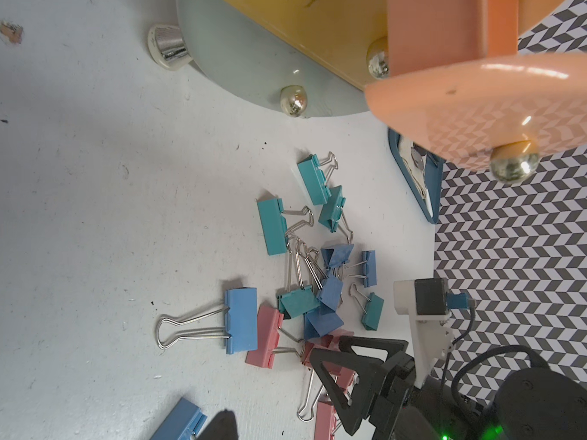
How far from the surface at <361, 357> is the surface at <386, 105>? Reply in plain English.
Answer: Approximately 21.6 centimeters.
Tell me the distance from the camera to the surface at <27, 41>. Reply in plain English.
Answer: The camera is 16.9 centimeters from the surface at <27, 41>.
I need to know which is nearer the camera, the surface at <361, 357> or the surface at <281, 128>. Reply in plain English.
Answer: Looks like the surface at <361, 357>.
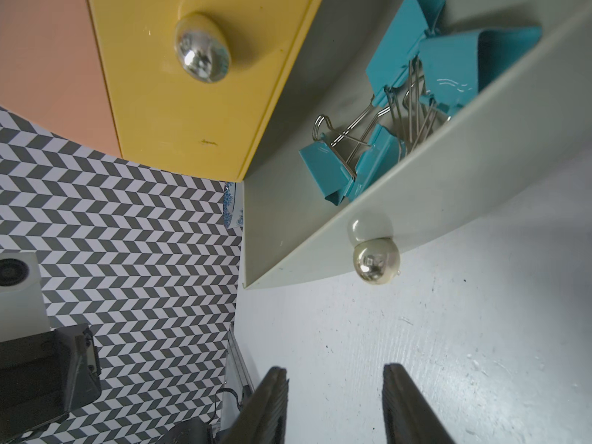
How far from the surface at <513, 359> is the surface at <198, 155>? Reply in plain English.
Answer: Approximately 20.8 centimeters.
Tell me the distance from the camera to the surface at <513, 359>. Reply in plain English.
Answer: The camera is 10.3 centimeters from the surface at <513, 359>.
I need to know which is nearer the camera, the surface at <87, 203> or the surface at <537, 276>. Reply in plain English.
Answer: Looks like the surface at <537, 276>.
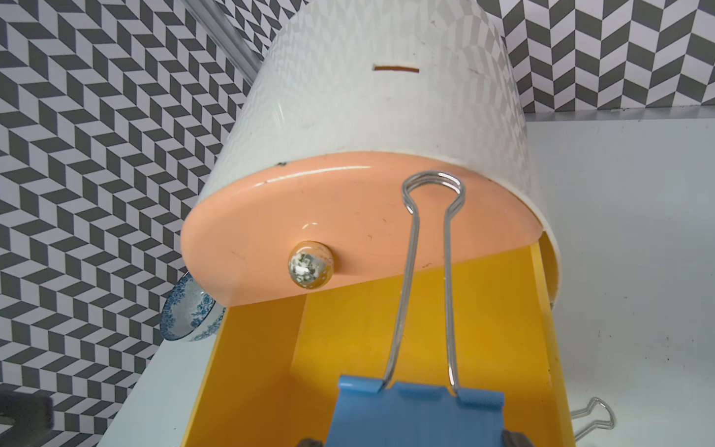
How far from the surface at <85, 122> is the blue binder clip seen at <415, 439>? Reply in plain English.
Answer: Approximately 63.1 centimeters.
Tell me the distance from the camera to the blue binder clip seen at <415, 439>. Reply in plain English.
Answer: The camera is 7.4 centimeters from the blue binder clip seen at <415, 439>.
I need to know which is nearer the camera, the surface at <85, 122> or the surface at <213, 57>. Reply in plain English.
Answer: Looks like the surface at <85, 122>.
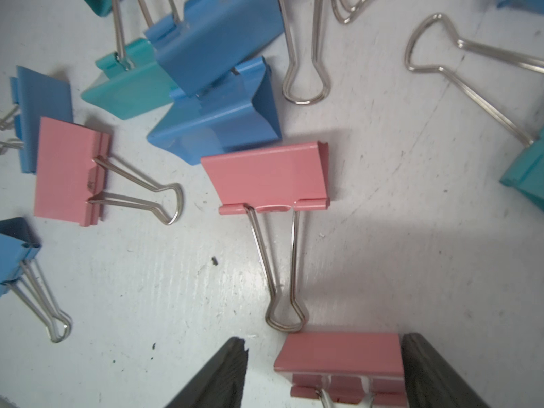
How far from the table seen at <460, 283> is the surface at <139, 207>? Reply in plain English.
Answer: Approximately 14.8 centimeters.
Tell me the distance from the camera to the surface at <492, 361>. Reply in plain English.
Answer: The camera is 6.8 centimeters from the surface at <492, 361>.
